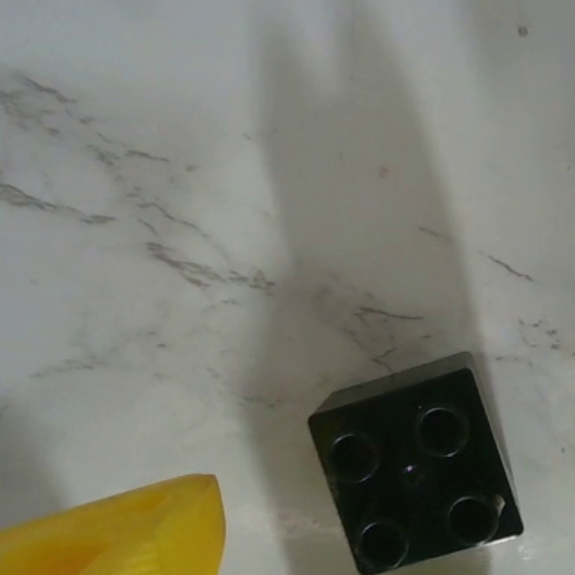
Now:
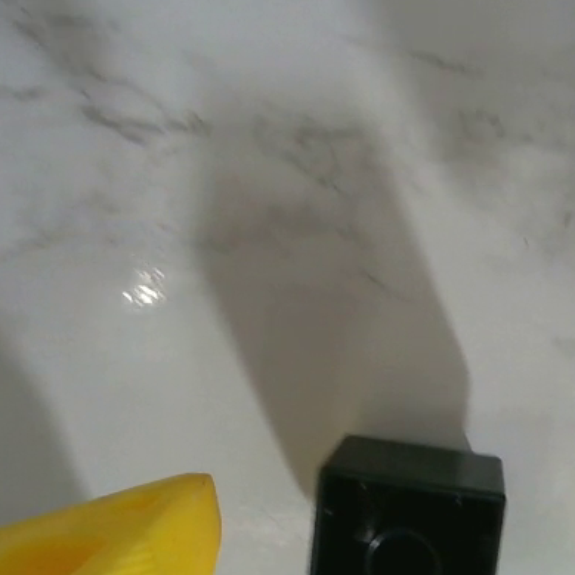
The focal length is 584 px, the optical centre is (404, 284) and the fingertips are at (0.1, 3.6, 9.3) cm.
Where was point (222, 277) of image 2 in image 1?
[264, 431]
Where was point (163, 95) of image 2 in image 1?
[230, 245]
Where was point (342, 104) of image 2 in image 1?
[407, 288]
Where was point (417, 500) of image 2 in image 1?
out of view
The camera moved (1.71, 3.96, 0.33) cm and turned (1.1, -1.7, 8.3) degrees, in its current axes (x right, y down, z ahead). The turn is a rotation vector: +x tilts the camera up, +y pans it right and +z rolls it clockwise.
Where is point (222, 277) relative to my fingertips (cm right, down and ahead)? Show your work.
In image 1: (264, 431)
Lens distortion: small
Without the rotation = (264, 431) rotated by (-1.1, 1.7, -8.3) degrees = (305, 459)
Disparity in y = 459 - 277 = 182 px
Pixels from centre = 459 - 284 = 175 px
Depth = (focal length * move down - pixels from centre * move ahead) / disparity = (584 * 3.96 - 175 * 0.33) / 182 = (2312.64 - 57.75) / 182 = 2254.89 / 182 = 12.4 cm
Right of the camera = (x - centre x) * depth / focal length = (222 - 404) * 12.4 / 584 = -3.9 cm
Down from the camera = (y - centre y) * depth / focal length = (277 - 284) * 12.4 / 584 = -0.1 cm
From the fingertips = (right, down, depth) - fingertips = (-3.9, -0.1, 12.4) - (0.1, 3.6, 9.3) = (-4.0, -3.7, 3.1) cm
Would closing now pinch that exact spot? no
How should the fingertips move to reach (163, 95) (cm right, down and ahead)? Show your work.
In image 1: (230, 245)
Lens distortion: small
Without the rotation = (230, 245) rotated by (-1.1, 1.7, -8.3) degrees = (246, 281)
Disparity in y = 281 - 95 = 186 px
Pixels from centre = 281 - 284 = -3 px
Depth = (focal length * move down - pixels from centre * move ahead) / disparity = (584 * 3.96 - (-3) * 0.33) / 186 = (2312.64 - (-0.99)) / 186 = 2313.63 / 186 = 12.4 cm
Right of the camera = (x - centre x) * depth / focal length = (163 - 404) * 12.4 / 584 = -5.1 cm
Down from the camera = (y - centre y) * depth / focal length = (95 - 284) * 12.4 / 584 = -4.0 cm
From the fingertips = (right, down, depth) - fingertips = (-5.1, -4.0, 12.4) - (0.1, 3.6, 9.3) = (-5.2, -7.6, 3.1) cm
Would closing now pinch that exact spot? no
